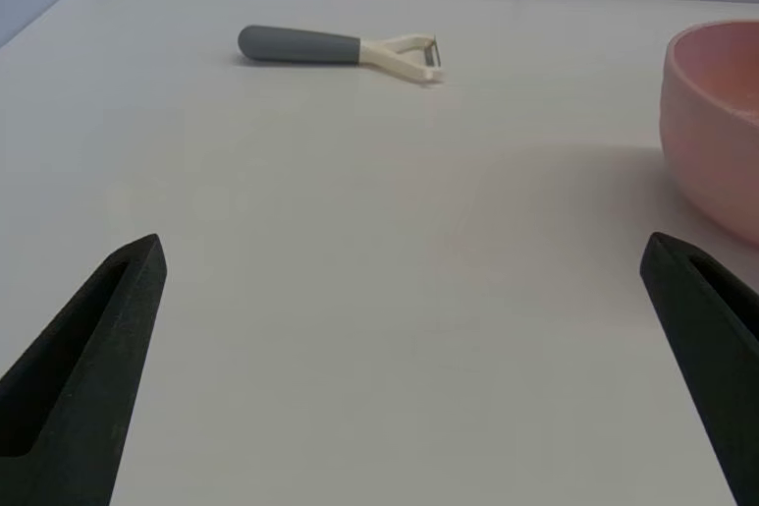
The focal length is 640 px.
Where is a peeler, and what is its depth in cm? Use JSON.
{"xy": [273, 44], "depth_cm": 43.9}
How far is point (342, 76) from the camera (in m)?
0.44
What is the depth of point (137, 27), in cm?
50.0
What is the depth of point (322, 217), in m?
0.32
